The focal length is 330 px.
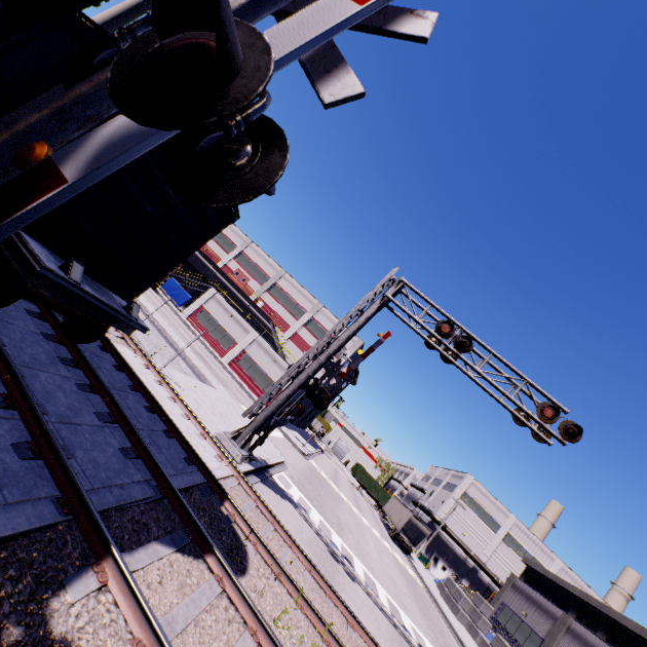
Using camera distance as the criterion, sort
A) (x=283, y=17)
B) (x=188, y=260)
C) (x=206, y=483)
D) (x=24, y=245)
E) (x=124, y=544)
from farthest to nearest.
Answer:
1. (x=188, y=260)
2. (x=206, y=483)
3. (x=24, y=245)
4. (x=124, y=544)
5. (x=283, y=17)

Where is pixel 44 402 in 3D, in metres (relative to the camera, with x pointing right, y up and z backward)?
(-4.31, -1.22, -5.05)

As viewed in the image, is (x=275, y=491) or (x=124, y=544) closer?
(x=124, y=544)

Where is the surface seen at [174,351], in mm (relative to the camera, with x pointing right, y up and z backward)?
(-9004, -1725, -19728)

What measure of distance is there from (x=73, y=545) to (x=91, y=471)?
129 cm

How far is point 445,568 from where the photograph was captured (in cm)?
4980

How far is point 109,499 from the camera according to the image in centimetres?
452

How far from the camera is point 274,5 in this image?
82.7 inches

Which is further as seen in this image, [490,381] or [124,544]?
[490,381]

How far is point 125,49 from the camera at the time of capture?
1567mm

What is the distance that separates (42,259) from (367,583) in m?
16.0

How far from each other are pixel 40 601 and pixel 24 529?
667mm

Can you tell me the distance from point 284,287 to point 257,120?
47903mm

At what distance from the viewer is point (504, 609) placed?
30.0 m

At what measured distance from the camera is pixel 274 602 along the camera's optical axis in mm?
6278

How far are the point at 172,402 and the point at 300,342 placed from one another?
36.1 metres

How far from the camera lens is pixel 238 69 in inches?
57.4

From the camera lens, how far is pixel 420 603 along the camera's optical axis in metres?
20.9

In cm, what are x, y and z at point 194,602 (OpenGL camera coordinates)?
(-176, -380, -446)

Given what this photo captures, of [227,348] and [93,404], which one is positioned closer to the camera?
[93,404]

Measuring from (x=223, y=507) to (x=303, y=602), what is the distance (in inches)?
100

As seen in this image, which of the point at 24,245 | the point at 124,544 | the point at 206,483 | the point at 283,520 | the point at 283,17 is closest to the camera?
the point at 283,17

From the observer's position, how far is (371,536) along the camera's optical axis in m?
26.4
